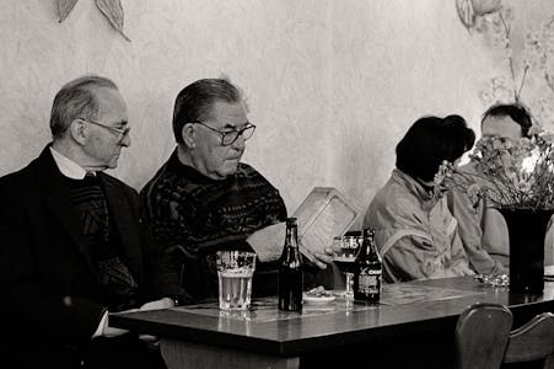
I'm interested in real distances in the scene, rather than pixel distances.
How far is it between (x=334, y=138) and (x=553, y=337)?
8.00ft

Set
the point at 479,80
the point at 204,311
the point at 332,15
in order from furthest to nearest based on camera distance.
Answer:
1. the point at 479,80
2. the point at 332,15
3. the point at 204,311

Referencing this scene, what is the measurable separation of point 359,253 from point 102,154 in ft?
3.04

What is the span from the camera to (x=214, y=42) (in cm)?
424

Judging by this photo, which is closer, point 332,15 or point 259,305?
point 259,305

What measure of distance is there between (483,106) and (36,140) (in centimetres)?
283

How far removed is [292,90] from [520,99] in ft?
5.85

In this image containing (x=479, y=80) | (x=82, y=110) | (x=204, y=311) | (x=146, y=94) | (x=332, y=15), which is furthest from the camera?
(x=479, y=80)

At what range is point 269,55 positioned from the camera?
4.48 metres

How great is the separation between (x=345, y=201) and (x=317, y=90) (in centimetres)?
107

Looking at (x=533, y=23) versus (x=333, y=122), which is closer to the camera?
(x=333, y=122)

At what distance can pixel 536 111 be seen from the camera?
583cm

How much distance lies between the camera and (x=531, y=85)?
5873 mm

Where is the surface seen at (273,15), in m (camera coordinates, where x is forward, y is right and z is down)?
(4.49, -0.01, -0.70)

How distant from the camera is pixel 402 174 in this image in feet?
14.4

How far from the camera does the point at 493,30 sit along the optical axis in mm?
5668

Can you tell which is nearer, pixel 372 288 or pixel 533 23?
pixel 372 288

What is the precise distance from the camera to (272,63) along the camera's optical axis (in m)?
4.49

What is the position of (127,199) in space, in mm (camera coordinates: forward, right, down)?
(3512, -484, 50)

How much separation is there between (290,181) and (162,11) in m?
0.96

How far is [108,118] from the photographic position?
341cm

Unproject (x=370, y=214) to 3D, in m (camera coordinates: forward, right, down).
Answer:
(4.36, 0.38, 0.12)

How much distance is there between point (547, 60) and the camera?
572 centimetres
